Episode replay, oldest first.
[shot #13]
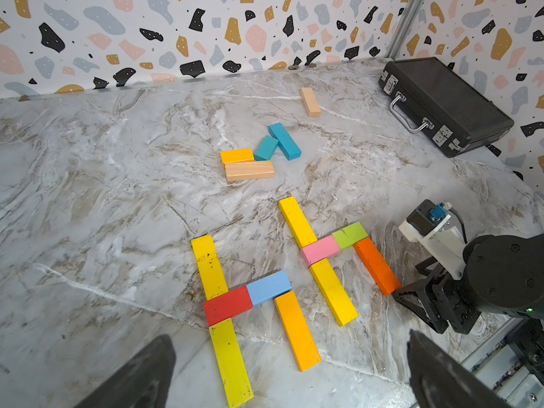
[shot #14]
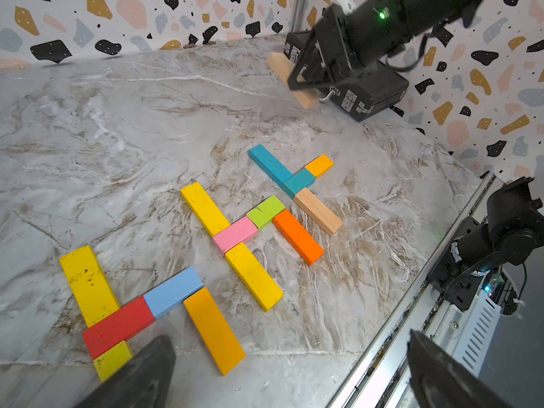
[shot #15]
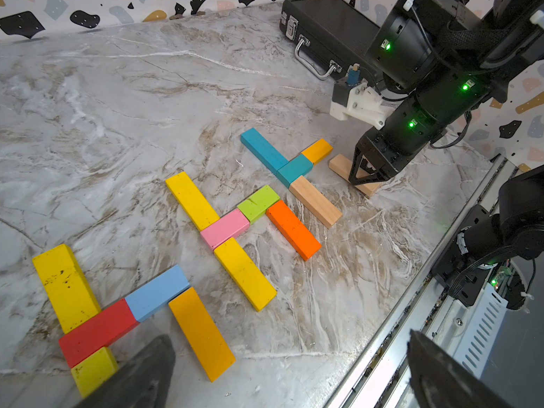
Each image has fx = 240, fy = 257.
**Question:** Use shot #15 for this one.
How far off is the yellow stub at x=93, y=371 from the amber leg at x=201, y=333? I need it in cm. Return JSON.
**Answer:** {"estimate_cm": 9.6}

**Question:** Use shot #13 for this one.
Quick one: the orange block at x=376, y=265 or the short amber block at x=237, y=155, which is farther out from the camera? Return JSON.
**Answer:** {"estimate": "short amber block"}

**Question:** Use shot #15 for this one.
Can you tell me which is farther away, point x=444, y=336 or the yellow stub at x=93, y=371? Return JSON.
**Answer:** {"estimate": "point x=444, y=336"}

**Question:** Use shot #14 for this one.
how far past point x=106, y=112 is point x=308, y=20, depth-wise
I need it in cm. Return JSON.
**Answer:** {"estimate_cm": 33.9}

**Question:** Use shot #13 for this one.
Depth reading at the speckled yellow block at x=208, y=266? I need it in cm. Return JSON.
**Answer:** {"estimate_cm": 34.1}

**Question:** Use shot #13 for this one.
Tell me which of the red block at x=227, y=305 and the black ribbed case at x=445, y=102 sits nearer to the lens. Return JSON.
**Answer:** {"estimate": "red block"}

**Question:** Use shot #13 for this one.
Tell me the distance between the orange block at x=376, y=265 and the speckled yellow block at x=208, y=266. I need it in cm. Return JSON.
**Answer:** {"estimate_cm": 26.0}

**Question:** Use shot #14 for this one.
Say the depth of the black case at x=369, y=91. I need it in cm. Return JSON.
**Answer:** {"estimate_cm": 53.3}

